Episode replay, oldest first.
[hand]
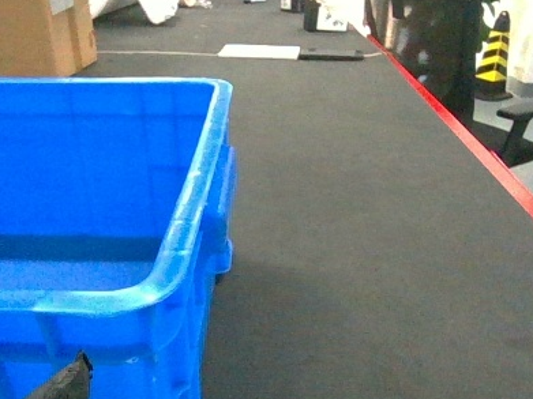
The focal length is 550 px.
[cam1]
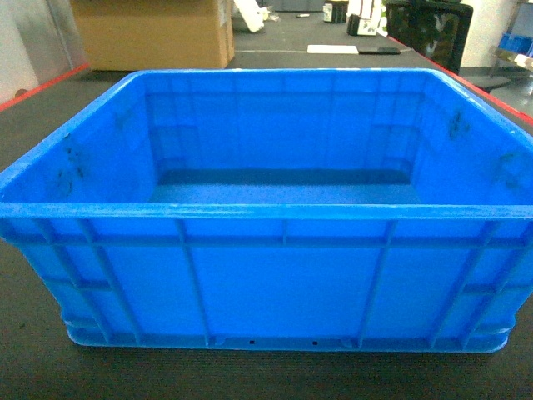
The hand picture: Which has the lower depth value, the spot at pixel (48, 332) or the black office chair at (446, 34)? The spot at pixel (48, 332).
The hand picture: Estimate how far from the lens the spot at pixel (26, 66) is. 113 cm.
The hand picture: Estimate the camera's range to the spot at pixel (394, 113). 102 cm.
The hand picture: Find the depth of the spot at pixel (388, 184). 74 cm.
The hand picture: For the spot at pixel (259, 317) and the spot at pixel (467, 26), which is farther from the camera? The spot at pixel (467, 26).
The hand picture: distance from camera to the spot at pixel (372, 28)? 191 cm.
